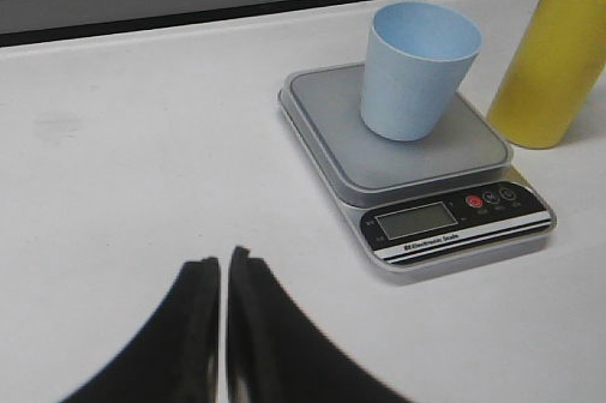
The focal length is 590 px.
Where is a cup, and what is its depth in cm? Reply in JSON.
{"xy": [417, 67], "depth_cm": 38.7}
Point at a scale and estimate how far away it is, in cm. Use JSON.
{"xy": [414, 160], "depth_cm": 43.6}
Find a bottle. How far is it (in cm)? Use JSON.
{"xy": [557, 40], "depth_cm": 46.0}
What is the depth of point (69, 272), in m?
0.395
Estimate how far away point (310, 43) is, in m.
0.607
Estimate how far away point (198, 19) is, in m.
0.636
